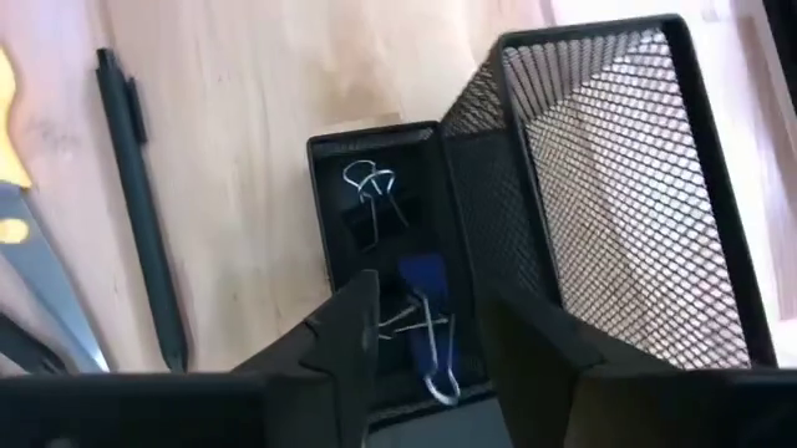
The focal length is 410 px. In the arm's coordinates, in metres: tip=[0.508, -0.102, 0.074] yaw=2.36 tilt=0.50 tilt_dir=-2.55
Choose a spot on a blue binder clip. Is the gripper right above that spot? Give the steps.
Blue binder clip: pixel (424, 326)
Going straight down, the gripper lands at: (402, 286)
Gap right in the picture ≈ 0.009 m
Gap up in the picture ≈ -0.018 m
Picture right, in the arm's axes = (cos(yaw), sin(yaw)) = (cos(2.36), sin(2.36)) = (-0.710, 0.704)
Picture up, in the arm's axes = (-sin(yaw), cos(yaw)) = (-0.704, -0.710)
Move = gap right · picture right + gap up · picture up = 0.009 · (-0.710, 0.704) + (-0.018) · (-0.704, -0.710) = (0.006, 0.019) m
Target = tip + move = (0.508, -0.102) + (0.006, 0.019) = (0.514, -0.083) m
Length of the move = √(0.006² + 0.019²) = 0.01992 m
Lined up (within 0.02 m)? 0.01992 < 0.02, so yes
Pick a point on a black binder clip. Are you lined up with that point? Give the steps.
Black binder clip: pixel (372, 202)
Going straight down, the gripper lands at: (402, 286)
Gap right in the picture ≈ -0.014 m
Gap up in the picture ≈ 0.038 m
Picture right, in the arm's axes = (cos(yaw), sin(yaw)) = (cos(2.36), sin(2.36)) = (-0.710, 0.704)
Picture up, in the arm's axes = (-sin(yaw), cos(yaw)) = (-0.704, -0.710)
Move = gap right · picture right + gap up · picture up = -0.014 · (-0.710, 0.704) + 0.038 · (-0.704, -0.710) = (-0.017, -0.037) m
Target = tip + move = (0.508, -0.102) + (-0.017, -0.037) = (0.491, -0.139) m
Length of the move = √((-0.017)² + (-0.037)²) = 0.041 m
Lined up (within 0.02 m)? 0.041 ≥ 0.02, so no
